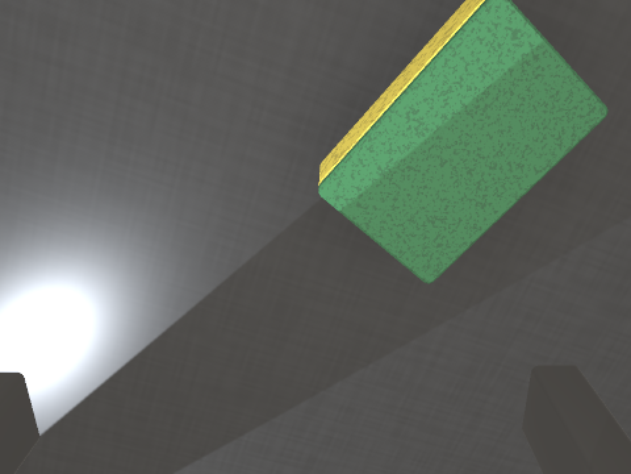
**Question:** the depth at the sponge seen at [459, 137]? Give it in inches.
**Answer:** 6.8 in.

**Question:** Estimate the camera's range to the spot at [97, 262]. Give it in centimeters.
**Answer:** 23.3 cm.

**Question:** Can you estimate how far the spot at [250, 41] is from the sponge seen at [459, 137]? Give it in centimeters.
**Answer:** 8.5 cm.

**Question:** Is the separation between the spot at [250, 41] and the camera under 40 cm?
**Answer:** Yes.

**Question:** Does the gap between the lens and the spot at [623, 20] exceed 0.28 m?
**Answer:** No.

